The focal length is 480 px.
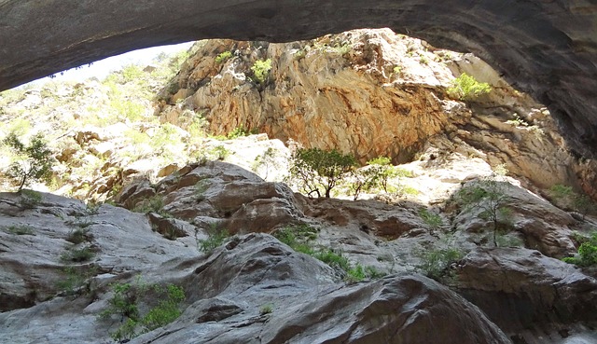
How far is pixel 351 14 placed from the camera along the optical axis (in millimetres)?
5809

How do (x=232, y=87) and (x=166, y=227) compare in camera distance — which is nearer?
(x=166, y=227)

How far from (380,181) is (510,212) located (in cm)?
654

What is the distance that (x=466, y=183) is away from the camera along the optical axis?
22.0 metres

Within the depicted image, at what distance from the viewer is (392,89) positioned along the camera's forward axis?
28109mm

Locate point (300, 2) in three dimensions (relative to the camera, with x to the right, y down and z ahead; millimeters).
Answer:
(25, -1846, 5266)

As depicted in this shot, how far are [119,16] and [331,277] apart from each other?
6.51 m

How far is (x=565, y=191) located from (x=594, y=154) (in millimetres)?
14646

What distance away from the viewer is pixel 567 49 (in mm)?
6438

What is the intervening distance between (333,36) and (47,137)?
68.8ft

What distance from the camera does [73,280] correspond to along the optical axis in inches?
459

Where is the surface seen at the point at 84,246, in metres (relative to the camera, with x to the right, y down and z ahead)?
(-6.11, 2.13, 13.83)

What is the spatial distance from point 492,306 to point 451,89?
18647mm

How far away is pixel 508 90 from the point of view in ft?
91.4

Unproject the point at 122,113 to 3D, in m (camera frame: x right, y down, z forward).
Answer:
(-13.67, -4.57, 37.66)

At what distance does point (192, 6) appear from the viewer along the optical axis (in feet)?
14.1

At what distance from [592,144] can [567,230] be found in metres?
11.0

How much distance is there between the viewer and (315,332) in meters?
4.92

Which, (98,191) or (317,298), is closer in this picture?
(317,298)

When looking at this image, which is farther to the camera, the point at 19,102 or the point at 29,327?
the point at 19,102

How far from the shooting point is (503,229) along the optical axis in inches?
687

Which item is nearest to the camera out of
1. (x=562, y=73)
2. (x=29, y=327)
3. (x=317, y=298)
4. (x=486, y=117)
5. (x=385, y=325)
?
(x=385, y=325)

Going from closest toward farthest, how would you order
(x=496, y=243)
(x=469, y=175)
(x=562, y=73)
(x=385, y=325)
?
(x=385, y=325), (x=562, y=73), (x=496, y=243), (x=469, y=175)
